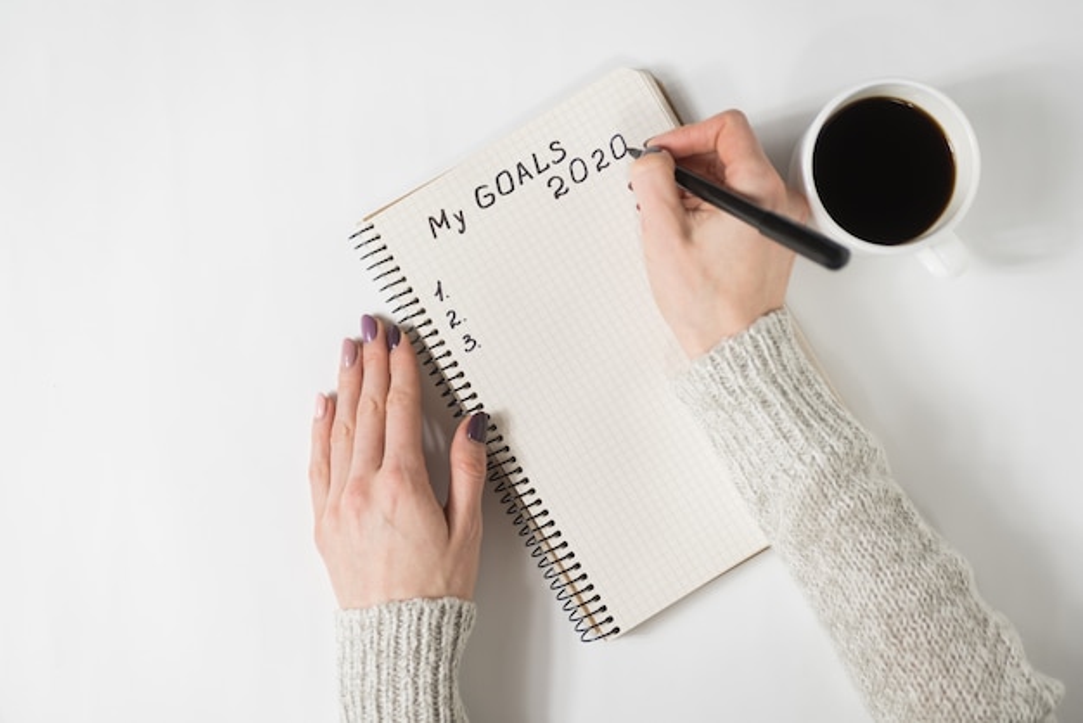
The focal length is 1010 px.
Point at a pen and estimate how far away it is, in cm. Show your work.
Position in the image: (763, 220)
Endpoints: (628, 149), (846, 262)
Size in the image = √((846 − 628)² + (262 − 149)²) = 246 px
Actual size ≈ 11.6 cm
Depth = focal length × actual size ÷ size in the image = 1010 × 11.6 ÷ 246 = 47.6 cm
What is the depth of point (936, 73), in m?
0.570
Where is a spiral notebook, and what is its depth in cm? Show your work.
Position in the image: (564, 355)
Endpoints: (497, 142), (653, 614)
Size in the image = √((653 − 497)² + (614 − 142)²) = 497 px
Actual size ≈ 27.8 cm
Depth = focal length × actual size ÷ size in the image = 1010 × 27.8 ÷ 497 = 56.5 cm
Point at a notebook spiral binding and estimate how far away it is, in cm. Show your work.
Position in the image: (499, 452)
Endpoints: (360, 230), (602, 639)
Size in the image = √((602 − 360)² + (639 − 230)²) = 475 px
Actual size ≈ 26.6 cm
Depth = focal length × actual size ÷ size in the image = 1010 × 26.6 ÷ 475 = 56.6 cm
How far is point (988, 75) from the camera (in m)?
0.567
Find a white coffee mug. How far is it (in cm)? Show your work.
Position in the image: (955, 204)
Endpoints: (836, 97), (966, 265)
Size in the image = √((966 − 836)² + (265 − 97)²) = 212 px
Actual size ≈ 10.7 cm
Depth = focal length × actual size ÷ size in the image = 1010 × 10.7 ÷ 212 = 51.0 cm
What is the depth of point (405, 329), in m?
0.584
